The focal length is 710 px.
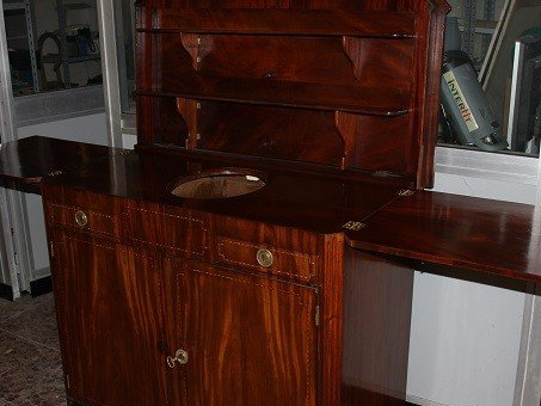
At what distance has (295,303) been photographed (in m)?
1.88

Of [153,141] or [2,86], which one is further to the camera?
[2,86]

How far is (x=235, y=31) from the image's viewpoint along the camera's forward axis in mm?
2290

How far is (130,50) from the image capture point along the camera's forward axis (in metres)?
2.95

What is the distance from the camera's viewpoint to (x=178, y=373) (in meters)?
2.17

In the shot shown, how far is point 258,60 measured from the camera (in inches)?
91.7

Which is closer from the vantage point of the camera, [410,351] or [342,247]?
[342,247]

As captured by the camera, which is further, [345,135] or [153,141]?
[153,141]

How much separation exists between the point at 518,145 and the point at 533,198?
0.17 m

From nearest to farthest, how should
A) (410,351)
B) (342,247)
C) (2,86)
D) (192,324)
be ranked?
(342,247), (192,324), (410,351), (2,86)

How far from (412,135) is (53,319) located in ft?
6.95

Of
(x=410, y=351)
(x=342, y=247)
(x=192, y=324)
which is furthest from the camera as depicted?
(x=410, y=351)

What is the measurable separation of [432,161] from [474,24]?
2.26 ft

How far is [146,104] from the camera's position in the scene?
2550 mm

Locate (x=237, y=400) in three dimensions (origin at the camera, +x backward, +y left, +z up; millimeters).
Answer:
(-2071, 98, -581)

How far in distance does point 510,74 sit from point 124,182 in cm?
124

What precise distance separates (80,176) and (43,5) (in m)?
1.80

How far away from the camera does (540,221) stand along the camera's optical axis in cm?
181

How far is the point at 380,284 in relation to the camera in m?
2.06

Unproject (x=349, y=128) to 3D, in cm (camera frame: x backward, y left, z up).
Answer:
(-218, -24, 23)

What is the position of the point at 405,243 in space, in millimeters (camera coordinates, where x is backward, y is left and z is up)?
(-1656, -314, -93)

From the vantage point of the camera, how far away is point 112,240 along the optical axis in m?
2.17

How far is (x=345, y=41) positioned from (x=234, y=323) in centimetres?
88
